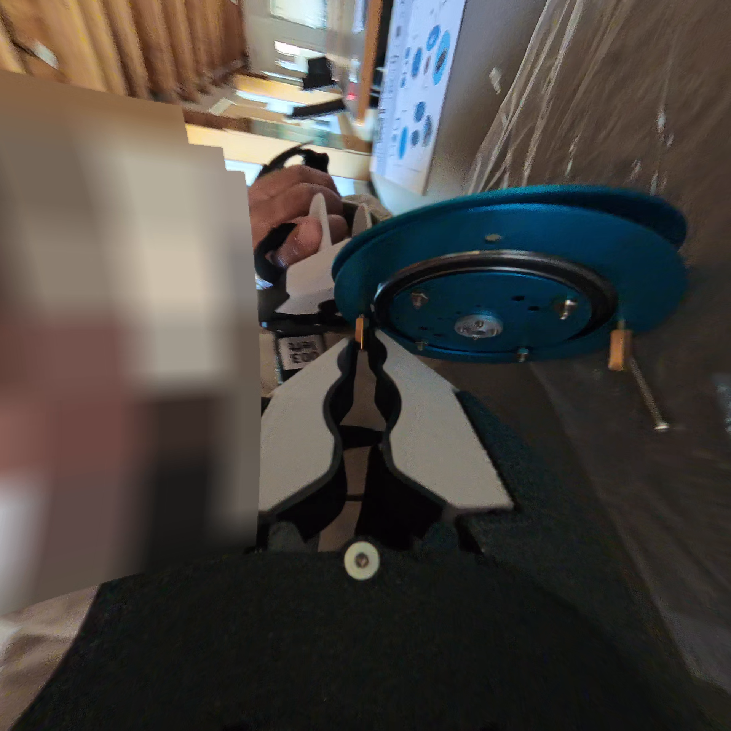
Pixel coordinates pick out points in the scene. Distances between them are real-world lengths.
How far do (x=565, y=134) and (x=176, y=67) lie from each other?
717.1 centimetres

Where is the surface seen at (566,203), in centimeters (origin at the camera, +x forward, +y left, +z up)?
(8.0, -5.2, 4.2)

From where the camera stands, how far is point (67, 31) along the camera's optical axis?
9.574 feet

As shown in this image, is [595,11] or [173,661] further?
[595,11]

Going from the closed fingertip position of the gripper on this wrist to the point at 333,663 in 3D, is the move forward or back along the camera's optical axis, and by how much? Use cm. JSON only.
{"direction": "back", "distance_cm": 11.1}

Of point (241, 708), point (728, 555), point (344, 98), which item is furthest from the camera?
point (344, 98)

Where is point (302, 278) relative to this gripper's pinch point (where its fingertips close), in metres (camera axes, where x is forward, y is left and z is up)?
(0.004, 0.032, 0.029)

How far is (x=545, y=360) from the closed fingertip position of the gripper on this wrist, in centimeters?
10.1

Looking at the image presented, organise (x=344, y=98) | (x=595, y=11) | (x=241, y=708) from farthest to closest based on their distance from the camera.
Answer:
(x=344, y=98)
(x=595, y=11)
(x=241, y=708)

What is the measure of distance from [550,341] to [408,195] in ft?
1.170

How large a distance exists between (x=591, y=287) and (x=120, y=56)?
20.128 feet

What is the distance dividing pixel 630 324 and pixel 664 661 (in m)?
0.120

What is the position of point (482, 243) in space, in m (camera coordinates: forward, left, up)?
(0.093, -0.035, 0.037)

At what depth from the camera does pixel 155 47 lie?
4407 mm

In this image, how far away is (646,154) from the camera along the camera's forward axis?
120 mm

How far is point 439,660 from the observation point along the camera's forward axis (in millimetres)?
41

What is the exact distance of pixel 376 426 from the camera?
0.325 meters

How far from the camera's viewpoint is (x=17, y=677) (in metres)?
0.222

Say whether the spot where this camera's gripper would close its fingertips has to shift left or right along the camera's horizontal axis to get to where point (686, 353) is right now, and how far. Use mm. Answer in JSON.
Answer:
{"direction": "right", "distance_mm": 111}

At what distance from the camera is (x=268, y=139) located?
3.994 meters

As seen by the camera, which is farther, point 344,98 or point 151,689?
point 344,98

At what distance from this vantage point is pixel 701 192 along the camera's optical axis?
0.337 feet

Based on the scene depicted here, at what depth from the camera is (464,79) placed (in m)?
0.270

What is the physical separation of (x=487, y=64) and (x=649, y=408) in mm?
273

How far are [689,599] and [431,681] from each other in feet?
0.401

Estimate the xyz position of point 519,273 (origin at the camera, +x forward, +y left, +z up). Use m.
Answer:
(0.096, -0.049, 0.029)
